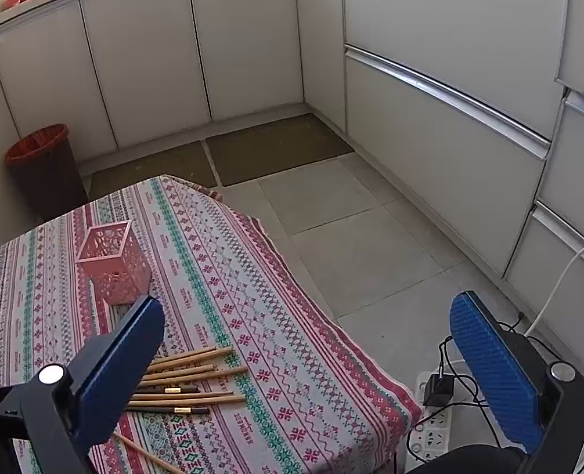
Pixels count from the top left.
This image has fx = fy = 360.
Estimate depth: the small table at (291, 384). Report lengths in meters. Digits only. 0.40
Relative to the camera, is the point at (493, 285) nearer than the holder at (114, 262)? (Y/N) N.
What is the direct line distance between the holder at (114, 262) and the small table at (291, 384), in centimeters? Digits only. 28
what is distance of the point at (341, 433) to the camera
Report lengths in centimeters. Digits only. 35
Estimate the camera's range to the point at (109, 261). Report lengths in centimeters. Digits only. 44
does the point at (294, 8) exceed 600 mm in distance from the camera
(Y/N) Y.
